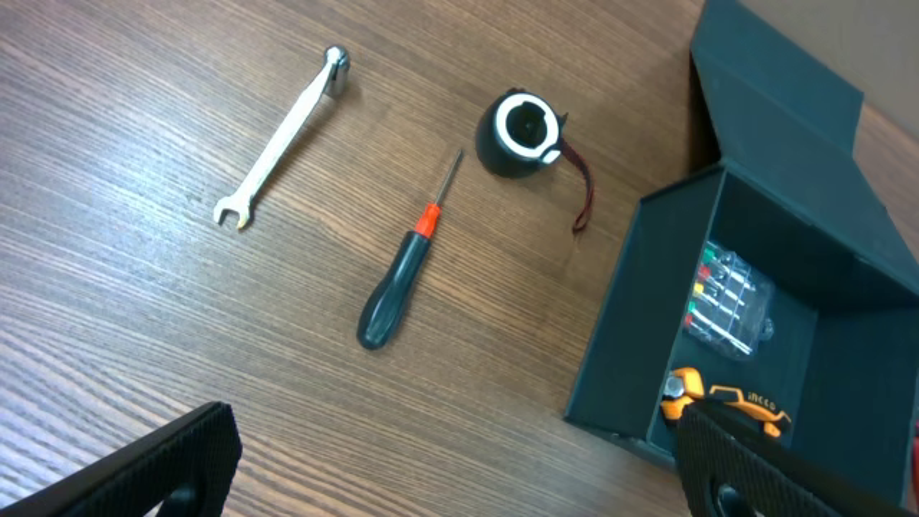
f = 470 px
| the red-handled screwdriver seen at (384,309) horizontal side vs hand | left |
| fingertips to the red-handled screwdriver seen at (384,309) along approach axis | 167 mm |
